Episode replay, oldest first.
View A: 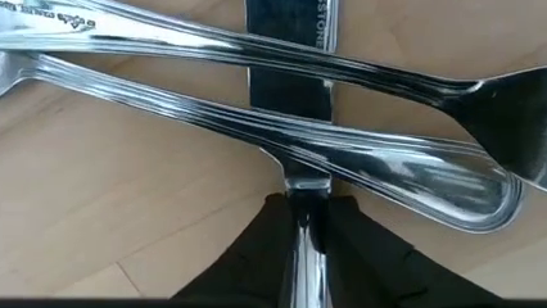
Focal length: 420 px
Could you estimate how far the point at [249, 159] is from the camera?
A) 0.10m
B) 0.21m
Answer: A)
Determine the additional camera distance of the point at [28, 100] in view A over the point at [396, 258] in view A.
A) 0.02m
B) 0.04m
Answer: A)
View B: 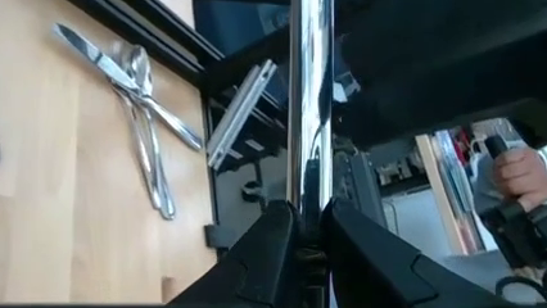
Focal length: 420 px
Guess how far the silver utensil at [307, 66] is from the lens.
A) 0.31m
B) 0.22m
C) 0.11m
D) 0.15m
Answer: C)
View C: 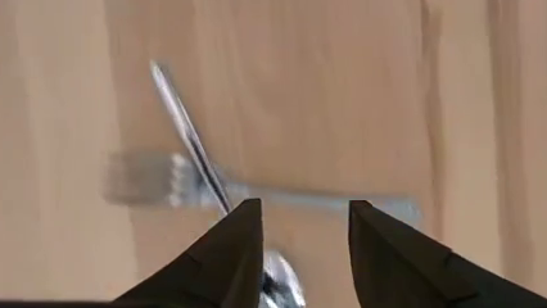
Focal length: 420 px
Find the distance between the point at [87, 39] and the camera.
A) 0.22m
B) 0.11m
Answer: A)
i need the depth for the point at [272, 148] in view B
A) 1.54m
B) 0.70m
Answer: B)
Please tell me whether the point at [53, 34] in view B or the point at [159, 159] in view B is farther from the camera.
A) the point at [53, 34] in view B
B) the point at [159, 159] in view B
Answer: B)
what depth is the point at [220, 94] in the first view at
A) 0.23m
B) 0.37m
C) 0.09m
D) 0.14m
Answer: C)
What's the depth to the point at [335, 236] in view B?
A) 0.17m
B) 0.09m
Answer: B)
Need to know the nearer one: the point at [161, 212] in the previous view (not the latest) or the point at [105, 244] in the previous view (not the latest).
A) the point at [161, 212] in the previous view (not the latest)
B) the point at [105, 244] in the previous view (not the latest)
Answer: B)
